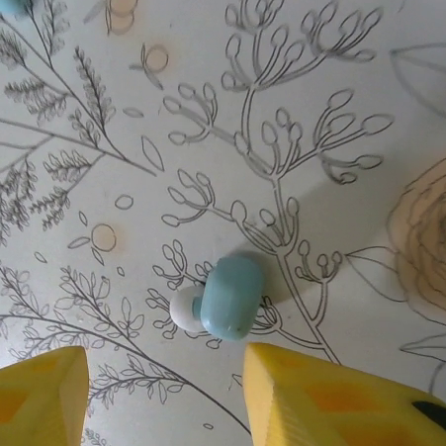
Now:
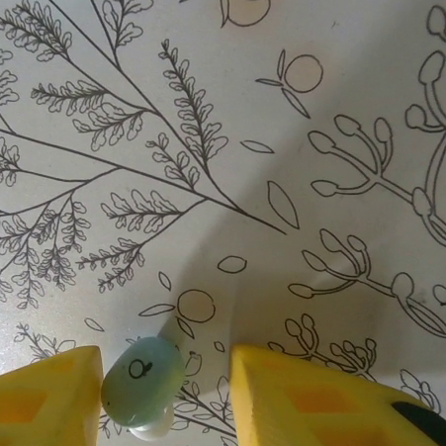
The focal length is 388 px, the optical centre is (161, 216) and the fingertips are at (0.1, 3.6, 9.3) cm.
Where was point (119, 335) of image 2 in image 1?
[56, 265]
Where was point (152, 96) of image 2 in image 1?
[71, 84]
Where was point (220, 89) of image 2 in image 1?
[109, 75]
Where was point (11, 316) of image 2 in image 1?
out of view
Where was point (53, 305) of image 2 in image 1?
[15, 243]
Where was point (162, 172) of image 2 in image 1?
[78, 136]
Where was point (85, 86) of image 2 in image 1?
[34, 82]
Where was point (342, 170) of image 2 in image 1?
[187, 124]
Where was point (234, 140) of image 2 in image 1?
[119, 109]
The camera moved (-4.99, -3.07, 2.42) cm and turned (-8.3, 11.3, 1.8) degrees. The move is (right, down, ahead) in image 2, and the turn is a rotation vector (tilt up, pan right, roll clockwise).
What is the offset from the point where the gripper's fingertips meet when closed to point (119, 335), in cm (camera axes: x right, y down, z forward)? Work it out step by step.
In image 1: (56, 265)
Lens distortion: small
With the camera's turn undone = (56, 265) rotated by (8.3, -11.3, -1.8) degrees = (-30, 215)
Shift in x = -30 - 119 = -149 px
Pixels from centre = -30 - 161 = -191 px
Depth = (focal length × move right - pixels from centre × move ahead) / shift = (388 × (-4.99) - (-191) × 2.42) / (-149) = (-1936.12 - (-462.22)) / (-149) = -1473.9 / (-149) = 9.9 cm
Right of the camera = (x - centre x) × depth / focal length = (119 - 161) × 9.9 / 388 = -1.1 cm
Down from the camera = (y - centre y) × depth / focal length = (335 - 216) × 9.9 / 388 = 3.0 cm
From the fingertips = (right, down, depth) - fingertips = (-1.1, 3.0, 9.9) - (0.1, 3.6, 9.3) = (-1.2, -0.6, 0.6) cm
Between the fingers? maybe
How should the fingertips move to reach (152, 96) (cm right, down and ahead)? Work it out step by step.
In image 1: (71, 84)
Lens distortion: small
With the camera's turn undone = (71, 84) rotated by (8.3, -11.3, -1.8) degrees = (-30, 9)
Shift in x = -30 - 152 = -182 px
Pixels from centre = -30 - 161 = -191 px
Depth = (focal length × move right - pixels from centre × move ahead) / shift = (388 × (-4.99) - (-191) × 2.42) / (-182) = (-1936.12 - (-462.22)) / (-182) = -1473.9 / (-182) = 8.1 cm
Right of the camera = (x - centre x) × depth / focal length = (152 - 161) × 8.1 / 388 = -0.2 cm
Down from the camera = (y - centre y) × depth / focal length = (96 - 216) × 8.1 / 388 = -2.5 cm
From the fingertips = (right, down, depth) - fingertips = (-0.2, -2.5, 8.1) - (0.1, 3.6, 9.3) = (-0.3, -6.1, -1.2) cm
Between the fingers? no
